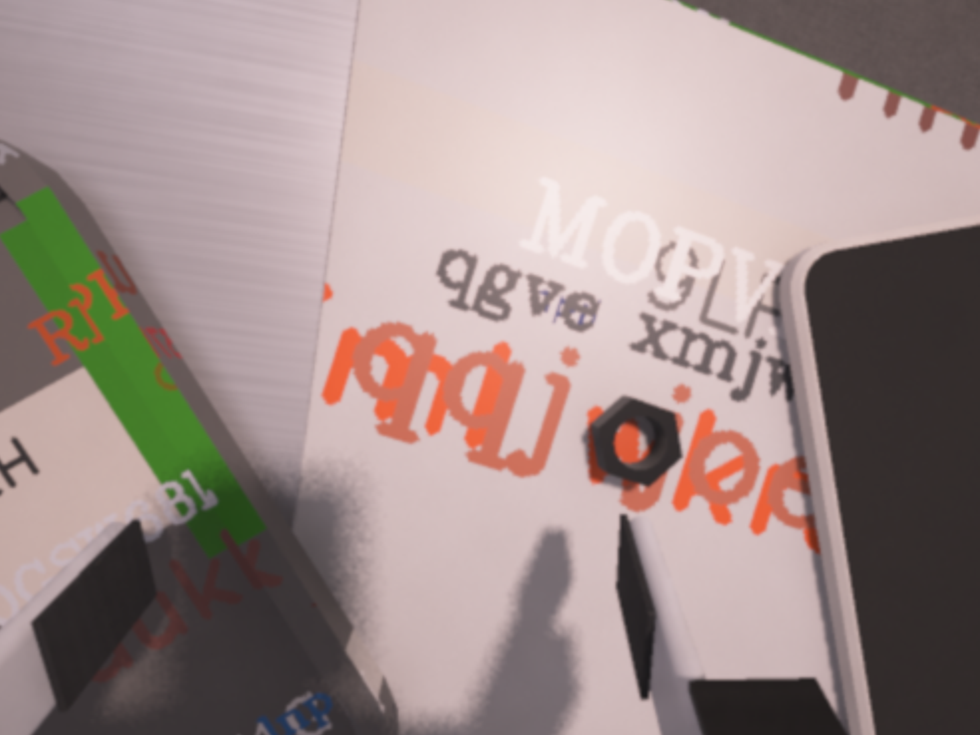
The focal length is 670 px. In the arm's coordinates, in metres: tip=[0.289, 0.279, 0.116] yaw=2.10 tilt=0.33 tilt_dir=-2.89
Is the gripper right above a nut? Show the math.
Nut: pixel (660, 449)
Spot straight below the gripper: (400, 511)
Gap right in the image: about 0.054 m
Gap up in the image: about 0.013 m
Image right, in the arm's axes = (cos(yaw), sin(yaw)) = (cos(2.10), sin(2.10)) = (-0.505, 0.863)
Image up, in the arm's axes = (-sin(yaw), cos(yaw)) = (-0.863, -0.505)
Move = gap right * image right + gap up * image up = 0.054 * (-0.505, 0.863) + 0.013 * (-0.863, -0.505) = (-0.038, 0.040) m
Target = tip + move = (0.289, 0.279) + (-0.038, 0.040) = (0.251, 0.319) m
Distance to move = sqrt((-0.038)^2 + 0.040^2) = 0.055 m
Lined up (within 0.02 m)? 0.055 >= 0.02, so no
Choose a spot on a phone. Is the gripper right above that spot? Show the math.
Phone: pixel (977, 530)
Spot straight below the gripper: (400, 511)
Gap right in the image: about 0.122 m
Gap up in the image: about -0.007 m
Image right, in the arm's axes = (cos(yaw), sin(yaw)) = (cos(2.10), sin(2.10)) = (-0.505, 0.863)
Image up, in the arm's axes = (-sin(yaw), cos(yaw)) = (-0.863, -0.505)
Move = gap right * image right + gap up * image up = 0.122 * (-0.505, 0.863) + (-0.007) * (-0.863, -0.505) = (-0.056, 0.109) m
Target = tip + move = (0.289, 0.279) + (-0.056, 0.109) = (0.233, 0.388) m
Distance to move = sqrt((-0.056)^2 + 0.109^2) = 0.123 m
Lined up (within 0.02 m)? 0.123 >= 0.02, so no
